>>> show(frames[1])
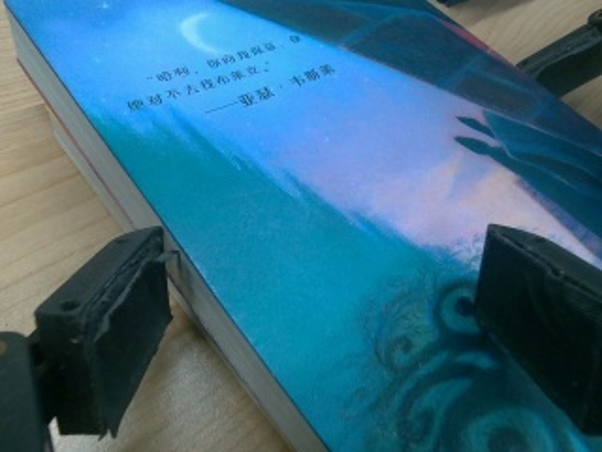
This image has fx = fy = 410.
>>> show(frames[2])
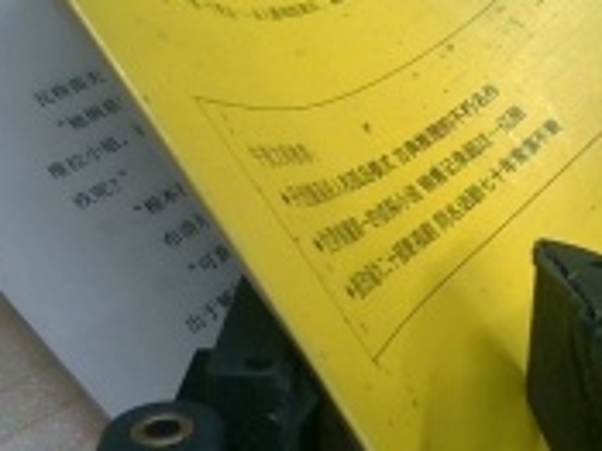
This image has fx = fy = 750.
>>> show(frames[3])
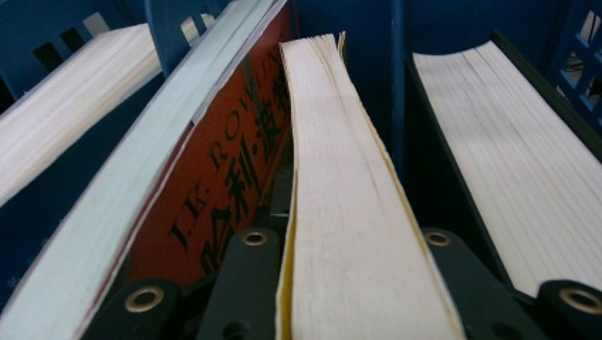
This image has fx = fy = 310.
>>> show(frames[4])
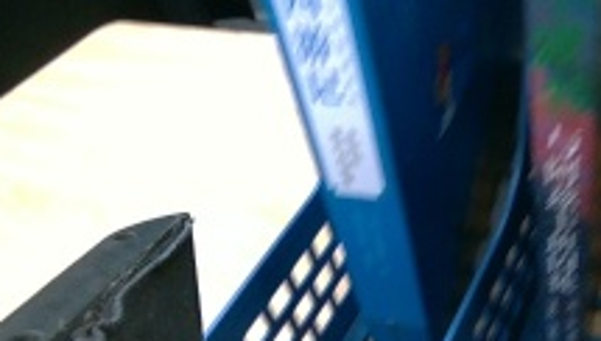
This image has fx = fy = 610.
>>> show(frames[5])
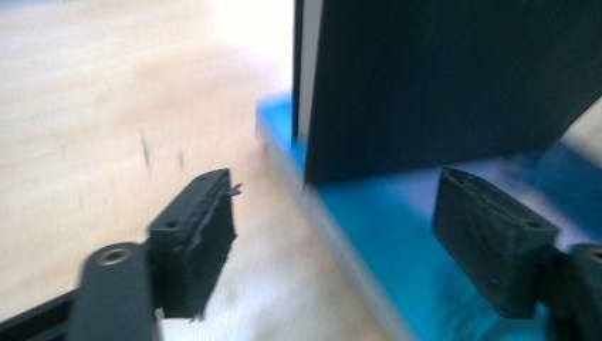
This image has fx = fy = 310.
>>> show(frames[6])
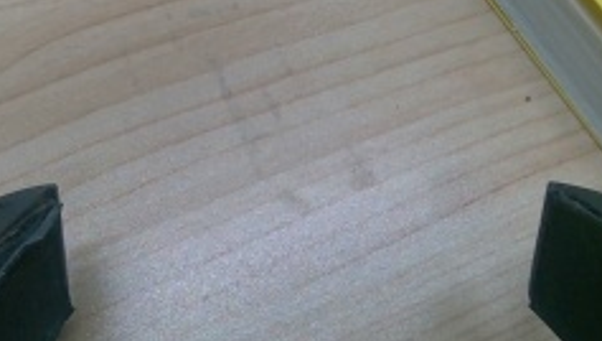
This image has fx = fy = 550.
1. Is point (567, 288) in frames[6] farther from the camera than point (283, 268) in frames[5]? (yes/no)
No
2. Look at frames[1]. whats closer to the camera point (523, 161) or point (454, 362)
Point (454, 362)
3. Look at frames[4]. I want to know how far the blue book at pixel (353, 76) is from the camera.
17 centimeters
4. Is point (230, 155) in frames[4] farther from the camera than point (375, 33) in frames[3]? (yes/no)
Yes
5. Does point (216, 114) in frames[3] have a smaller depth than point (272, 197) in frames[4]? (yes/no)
Yes
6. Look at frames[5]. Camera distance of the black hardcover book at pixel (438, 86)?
13 centimeters
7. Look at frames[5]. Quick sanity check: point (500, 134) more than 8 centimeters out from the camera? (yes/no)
Yes
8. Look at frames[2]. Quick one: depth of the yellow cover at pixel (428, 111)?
12 centimeters
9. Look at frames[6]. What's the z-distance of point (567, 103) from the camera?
14 centimeters
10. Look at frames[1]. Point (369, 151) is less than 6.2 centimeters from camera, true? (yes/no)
No
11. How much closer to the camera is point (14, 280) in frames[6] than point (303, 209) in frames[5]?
11 centimeters
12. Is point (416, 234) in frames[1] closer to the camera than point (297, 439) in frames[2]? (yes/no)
No
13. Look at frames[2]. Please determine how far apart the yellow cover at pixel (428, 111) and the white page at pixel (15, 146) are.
7 centimeters
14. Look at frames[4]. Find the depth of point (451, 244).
25 centimeters
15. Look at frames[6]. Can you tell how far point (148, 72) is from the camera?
13 centimeters
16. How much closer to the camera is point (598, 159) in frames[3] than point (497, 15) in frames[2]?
7 centimeters
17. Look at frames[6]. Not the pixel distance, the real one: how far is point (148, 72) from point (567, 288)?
10 centimeters
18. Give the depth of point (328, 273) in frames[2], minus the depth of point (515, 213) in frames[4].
-13 centimeters
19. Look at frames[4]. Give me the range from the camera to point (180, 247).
9 centimeters
